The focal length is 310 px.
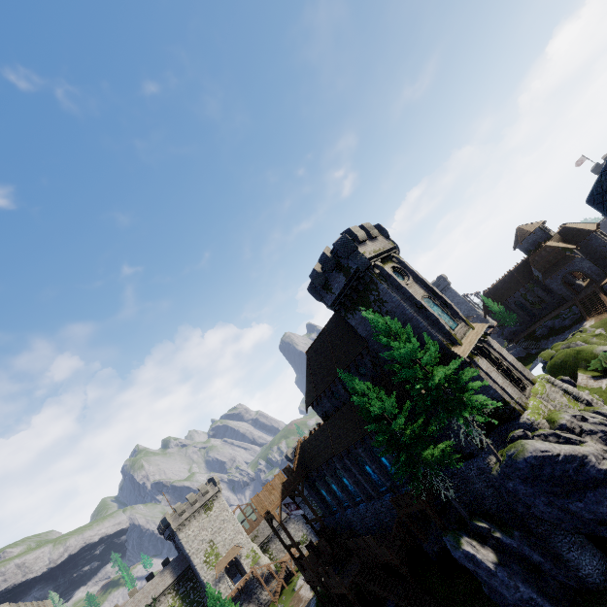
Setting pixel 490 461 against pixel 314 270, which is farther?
pixel 314 270

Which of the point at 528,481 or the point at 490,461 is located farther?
the point at 490,461

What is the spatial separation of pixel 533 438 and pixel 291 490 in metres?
26.9

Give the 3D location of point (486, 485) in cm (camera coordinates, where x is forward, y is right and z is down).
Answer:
(2293, 1349, 1338)

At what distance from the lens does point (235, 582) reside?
2295 inches

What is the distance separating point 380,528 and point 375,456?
8.78 m

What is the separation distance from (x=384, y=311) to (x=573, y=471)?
15923 millimetres

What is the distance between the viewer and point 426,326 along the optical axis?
26.0 metres

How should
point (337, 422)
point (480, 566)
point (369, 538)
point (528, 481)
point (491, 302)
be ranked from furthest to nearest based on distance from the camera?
1. point (491, 302)
2. point (337, 422)
3. point (369, 538)
4. point (480, 566)
5. point (528, 481)

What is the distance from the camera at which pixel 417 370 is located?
2051cm

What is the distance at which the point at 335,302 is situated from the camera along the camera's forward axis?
31.1 metres

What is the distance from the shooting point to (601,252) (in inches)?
1891

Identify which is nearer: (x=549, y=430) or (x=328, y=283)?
(x=549, y=430)

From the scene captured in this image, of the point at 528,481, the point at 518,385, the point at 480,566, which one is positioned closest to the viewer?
the point at 528,481

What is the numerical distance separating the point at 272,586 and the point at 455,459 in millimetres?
55434

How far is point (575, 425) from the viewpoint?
2120 cm

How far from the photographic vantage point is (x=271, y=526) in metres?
36.5

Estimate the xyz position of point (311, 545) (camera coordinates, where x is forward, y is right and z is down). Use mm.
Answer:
(37010, 975, 28689)

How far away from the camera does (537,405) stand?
936 inches

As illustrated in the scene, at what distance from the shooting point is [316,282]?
102 feet

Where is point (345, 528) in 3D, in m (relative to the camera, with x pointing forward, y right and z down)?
(37.77, 5.11, 27.30)

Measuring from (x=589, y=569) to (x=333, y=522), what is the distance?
27197 millimetres

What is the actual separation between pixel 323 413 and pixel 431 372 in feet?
70.8
